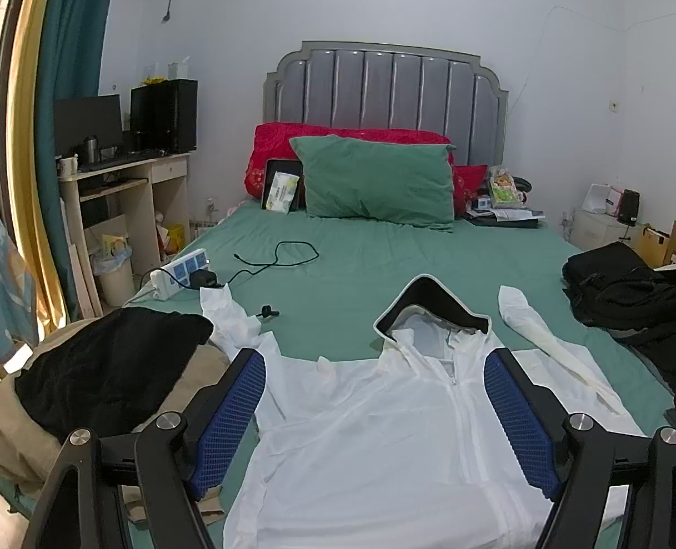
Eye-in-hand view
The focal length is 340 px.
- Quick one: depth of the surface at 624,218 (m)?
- About 1.70 m.
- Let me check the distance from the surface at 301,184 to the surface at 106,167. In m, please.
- About 0.95 m.
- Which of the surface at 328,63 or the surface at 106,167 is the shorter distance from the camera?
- The surface at 106,167.
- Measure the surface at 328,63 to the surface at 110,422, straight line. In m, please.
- About 1.96 m.
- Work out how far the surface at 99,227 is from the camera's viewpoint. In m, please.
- About 1.53 m.
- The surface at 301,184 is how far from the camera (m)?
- About 1.50 m.
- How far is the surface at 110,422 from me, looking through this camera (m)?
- About 0.31 m.
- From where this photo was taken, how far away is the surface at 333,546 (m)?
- About 0.26 m.
